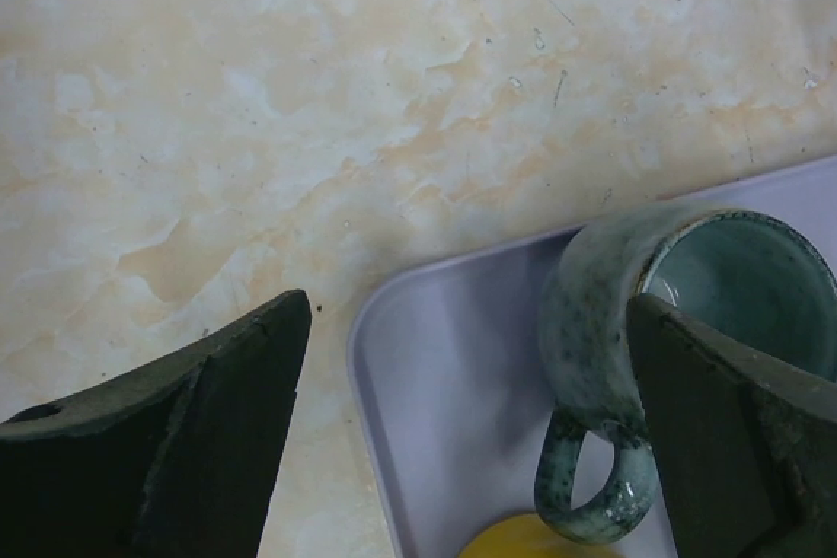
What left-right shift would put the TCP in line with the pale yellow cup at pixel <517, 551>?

2 cm to the right.

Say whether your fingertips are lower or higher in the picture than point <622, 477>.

Higher.

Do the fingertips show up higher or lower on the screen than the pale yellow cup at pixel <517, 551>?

Higher.

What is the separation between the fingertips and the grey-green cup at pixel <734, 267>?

About 13 cm.

